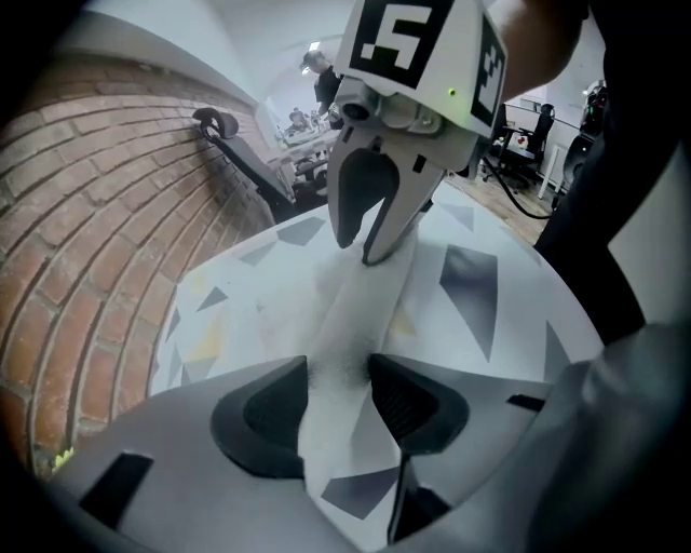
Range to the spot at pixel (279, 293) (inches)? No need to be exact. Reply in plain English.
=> The distance between the camera and the spot at pixel (279, 293) comes out to 7 inches.
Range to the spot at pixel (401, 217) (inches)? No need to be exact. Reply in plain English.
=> The distance between the camera and the spot at pixel (401, 217) comes out to 4 inches.
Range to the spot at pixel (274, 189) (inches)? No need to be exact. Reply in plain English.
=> The distance between the camera and the spot at pixel (274, 189) comes out to 24 inches.
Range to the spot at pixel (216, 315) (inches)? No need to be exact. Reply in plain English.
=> The distance between the camera and the spot at pixel (216, 315) comes out to 8 inches.
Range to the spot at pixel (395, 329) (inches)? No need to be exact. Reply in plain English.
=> The distance between the camera and the spot at pixel (395, 329) comes out to 5 inches.
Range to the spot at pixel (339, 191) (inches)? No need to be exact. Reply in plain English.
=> The distance between the camera and the spot at pixel (339, 191) comes out to 5 inches.
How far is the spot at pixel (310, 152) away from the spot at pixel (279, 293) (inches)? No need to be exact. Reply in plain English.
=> Between the spot at pixel (310, 152) and the spot at pixel (279, 293), the distance is 48 inches.
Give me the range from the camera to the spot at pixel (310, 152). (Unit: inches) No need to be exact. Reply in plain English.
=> The depth at the spot at pixel (310, 152) is 39 inches.
